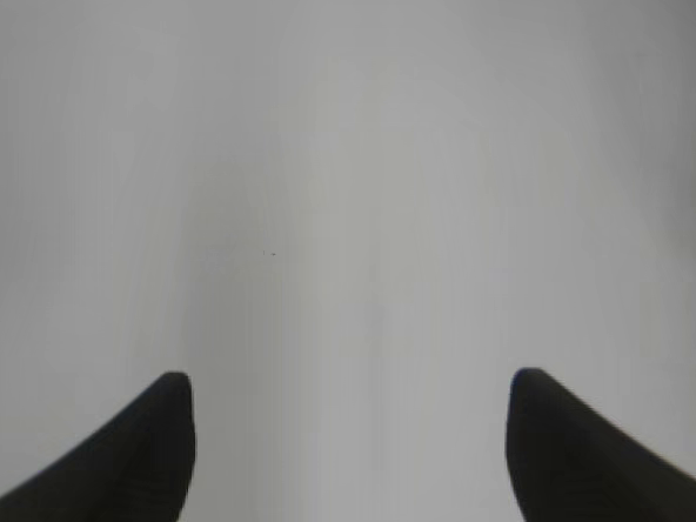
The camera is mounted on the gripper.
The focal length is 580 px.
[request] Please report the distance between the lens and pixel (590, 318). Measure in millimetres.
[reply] 347 mm
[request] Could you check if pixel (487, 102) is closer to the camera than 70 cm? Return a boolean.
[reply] true
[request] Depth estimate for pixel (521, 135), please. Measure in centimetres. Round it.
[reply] 36 cm
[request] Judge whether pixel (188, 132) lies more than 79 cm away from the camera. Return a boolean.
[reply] false
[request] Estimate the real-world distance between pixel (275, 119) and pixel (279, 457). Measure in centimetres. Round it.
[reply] 20 cm
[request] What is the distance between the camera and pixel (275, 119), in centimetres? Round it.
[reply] 36 cm
